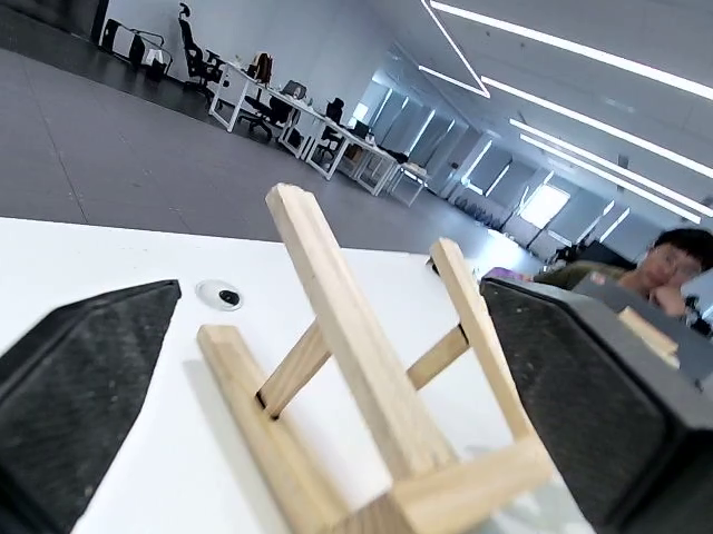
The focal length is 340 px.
Input: Ranking the surface at (97, 486) and the surface at (323, 269) by distance from the camera, which comes out farther?
A: the surface at (97, 486)
B: the surface at (323, 269)
Output: B: the surface at (323, 269)
Input: depth from camera for the surface at (80, 314)
A: 0.164 m
B: 0.039 m
C: 0.102 m
D: 0.063 m
Output: D: 0.063 m
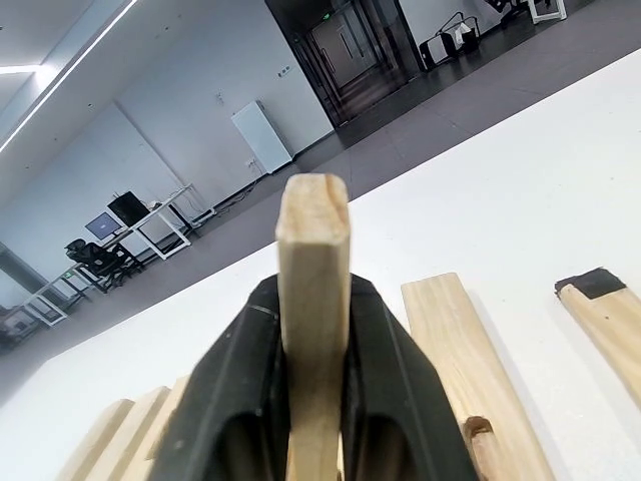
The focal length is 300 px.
Input: Ranking the surface at (118, 431) and the surface at (197, 301) by distance from the camera, which comes out farther?
A: the surface at (118, 431)
B: the surface at (197, 301)
Output: B: the surface at (197, 301)
Input: depth from camera for the surface at (307, 350)
A: 0.063 m
B: 0.131 m
Output: A: 0.063 m
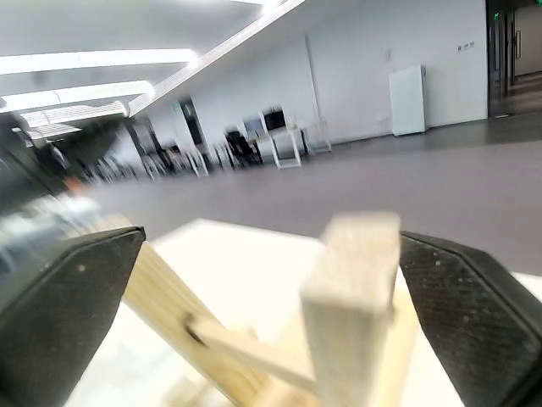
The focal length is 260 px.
Input: Ranking the surface at (329, 253) and the surface at (101, 245) by distance from the camera, which comes out farther?
A: the surface at (101, 245)
B: the surface at (329, 253)
Output: B: the surface at (329, 253)
Input: depth from camera for the surface at (307, 295)
A: 0.431 m
B: 0.939 m
C: 0.198 m
D: 0.091 m
Output: D: 0.091 m
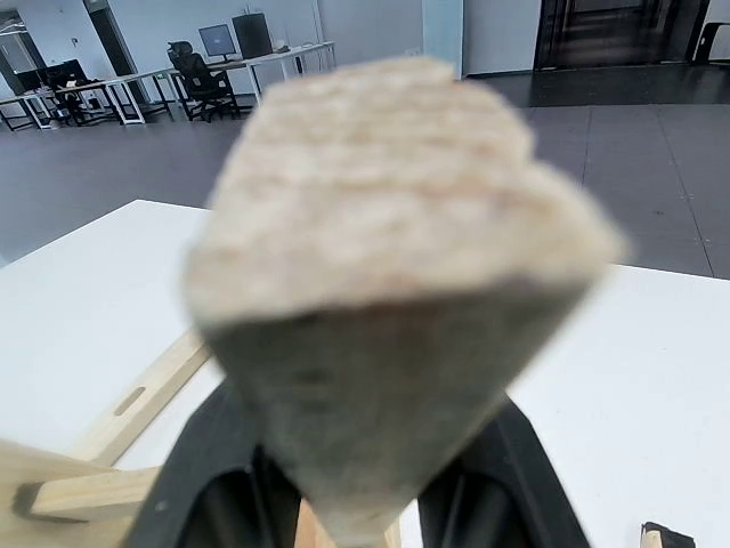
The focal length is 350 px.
Input: Ranking the surface at (89, 313) and the surface at (599, 364) by distance from the camera, which comes out farther?
A: the surface at (599, 364)
B: the surface at (89, 313)
Output: B: the surface at (89, 313)
Input: depth from camera for the surface at (694, 304)
A: 0.581 m
B: 1.210 m
C: 0.279 m
D: 0.134 m
Output: C: 0.279 m
